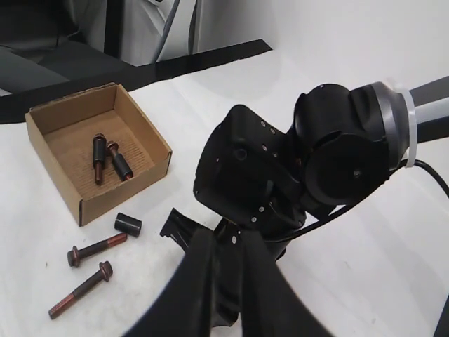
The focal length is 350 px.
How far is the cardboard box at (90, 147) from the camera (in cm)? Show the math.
Real size ≈ 14.8 cm
Opposite edges: (48, 173), (144, 115)
Size in pixels = √((144 - 48)² + (173 - 115)²) = 112 px
Distance = focal length × real size / size in pixels = 350 × 14.8 / 112 = 46.2 cm
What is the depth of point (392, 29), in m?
0.617
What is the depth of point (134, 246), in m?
0.404
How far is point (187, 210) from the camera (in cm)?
45.8
